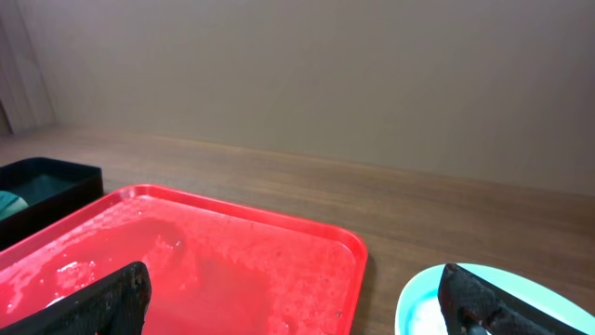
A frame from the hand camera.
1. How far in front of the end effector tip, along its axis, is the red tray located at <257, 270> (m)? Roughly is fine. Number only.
0.20
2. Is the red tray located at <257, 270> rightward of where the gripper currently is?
No.
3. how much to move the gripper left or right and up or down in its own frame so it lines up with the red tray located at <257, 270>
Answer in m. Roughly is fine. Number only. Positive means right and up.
-0.05, -0.18
